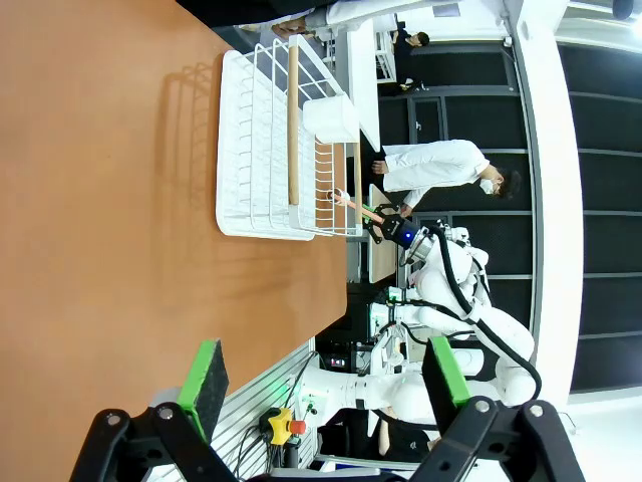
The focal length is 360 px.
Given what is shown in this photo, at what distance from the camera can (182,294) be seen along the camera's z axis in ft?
1.50

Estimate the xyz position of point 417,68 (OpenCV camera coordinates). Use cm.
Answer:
(126.1, -230.5, 423.1)

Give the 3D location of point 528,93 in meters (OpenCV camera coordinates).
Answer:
(2.492, -1.830, 3.610)

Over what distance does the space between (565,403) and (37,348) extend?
189.01 inches

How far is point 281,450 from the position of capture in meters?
0.86

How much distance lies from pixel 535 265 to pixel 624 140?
2029mm

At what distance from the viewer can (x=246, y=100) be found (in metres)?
0.61

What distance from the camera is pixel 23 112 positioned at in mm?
226

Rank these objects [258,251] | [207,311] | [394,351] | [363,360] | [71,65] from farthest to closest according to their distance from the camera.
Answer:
[394,351], [363,360], [258,251], [207,311], [71,65]

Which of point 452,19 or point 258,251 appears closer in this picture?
point 258,251

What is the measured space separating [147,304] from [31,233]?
0.572ft

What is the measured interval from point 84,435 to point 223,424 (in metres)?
0.40

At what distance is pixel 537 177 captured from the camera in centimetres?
364.4

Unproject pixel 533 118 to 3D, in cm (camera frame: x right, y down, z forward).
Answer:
(249.7, -149.6, 359.0)

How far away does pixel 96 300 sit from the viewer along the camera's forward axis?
320 mm

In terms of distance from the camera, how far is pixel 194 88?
0.47 metres

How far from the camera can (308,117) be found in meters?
0.81

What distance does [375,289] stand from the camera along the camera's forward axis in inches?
83.84

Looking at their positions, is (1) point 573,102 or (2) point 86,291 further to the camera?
(1) point 573,102

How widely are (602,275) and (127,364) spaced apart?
4591 millimetres

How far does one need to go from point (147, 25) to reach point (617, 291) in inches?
188.22

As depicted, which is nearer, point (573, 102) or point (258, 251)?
point (258, 251)

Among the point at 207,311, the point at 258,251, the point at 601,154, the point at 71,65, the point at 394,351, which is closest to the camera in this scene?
the point at 71,65
